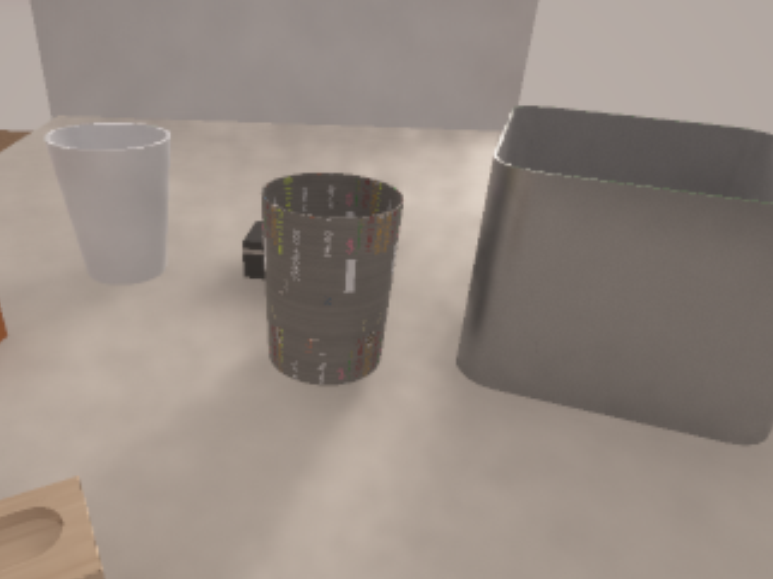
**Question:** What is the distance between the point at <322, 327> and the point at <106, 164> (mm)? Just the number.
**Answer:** 201

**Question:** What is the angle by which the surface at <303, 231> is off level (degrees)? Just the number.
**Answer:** 88

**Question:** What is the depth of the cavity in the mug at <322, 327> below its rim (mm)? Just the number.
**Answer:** 107

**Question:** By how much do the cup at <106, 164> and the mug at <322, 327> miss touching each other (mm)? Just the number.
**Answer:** 118

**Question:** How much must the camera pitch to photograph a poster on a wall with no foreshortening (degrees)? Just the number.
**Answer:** 27

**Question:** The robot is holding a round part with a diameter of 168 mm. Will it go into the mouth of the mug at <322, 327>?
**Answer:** No

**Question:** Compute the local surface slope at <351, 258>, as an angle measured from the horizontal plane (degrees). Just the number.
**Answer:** 88

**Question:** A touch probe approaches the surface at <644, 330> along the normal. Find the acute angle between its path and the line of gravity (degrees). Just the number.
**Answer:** 90

